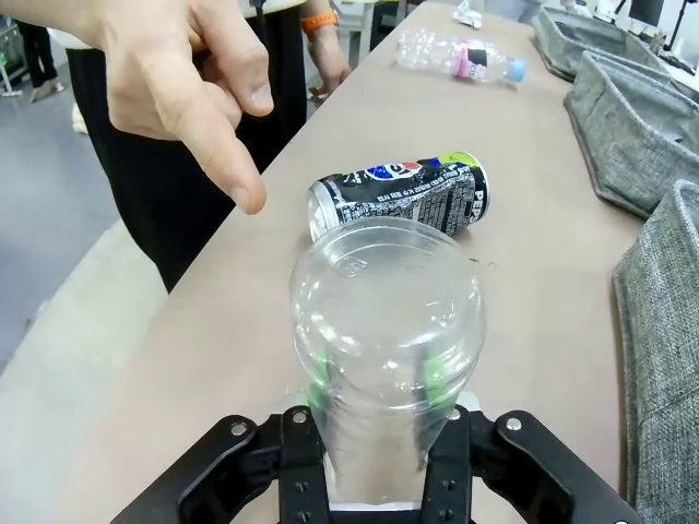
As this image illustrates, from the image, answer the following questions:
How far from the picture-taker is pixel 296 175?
30.5 cm

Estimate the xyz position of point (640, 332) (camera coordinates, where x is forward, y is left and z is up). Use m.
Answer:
(0.195, -0.176, -0.039)

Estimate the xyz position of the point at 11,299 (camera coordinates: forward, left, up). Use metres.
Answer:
(1.173, 1.387, -0.129)

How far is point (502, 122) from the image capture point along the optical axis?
39.4 centimetres

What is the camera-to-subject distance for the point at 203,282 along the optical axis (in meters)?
0.232

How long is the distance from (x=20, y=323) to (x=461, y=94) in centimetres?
161.5

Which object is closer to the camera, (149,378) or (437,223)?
(149,378)

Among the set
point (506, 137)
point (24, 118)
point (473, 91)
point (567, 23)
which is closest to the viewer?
point (506, 137)

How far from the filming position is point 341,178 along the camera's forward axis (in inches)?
8.89

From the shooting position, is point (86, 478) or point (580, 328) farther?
point (580, 328)

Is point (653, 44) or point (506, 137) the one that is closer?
point (506, 137)

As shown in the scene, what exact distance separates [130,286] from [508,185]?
1.372m

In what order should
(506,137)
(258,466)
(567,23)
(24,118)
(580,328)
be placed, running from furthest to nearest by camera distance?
(24,118) > (567,23) > (506,137) > (580,328) > (258,466)

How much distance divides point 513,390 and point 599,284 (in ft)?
0.389

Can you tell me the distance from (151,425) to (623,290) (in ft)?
0.994

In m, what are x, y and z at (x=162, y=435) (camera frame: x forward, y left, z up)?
(0.169, 0.095, -0.083)

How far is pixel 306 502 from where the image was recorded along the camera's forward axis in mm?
74

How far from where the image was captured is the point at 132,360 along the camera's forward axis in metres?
0.193

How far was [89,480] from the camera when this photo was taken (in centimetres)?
14.6

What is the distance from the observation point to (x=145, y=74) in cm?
14.4

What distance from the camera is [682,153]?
240 millimetres

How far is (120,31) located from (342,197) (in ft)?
0.486

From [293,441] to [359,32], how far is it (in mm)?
1326
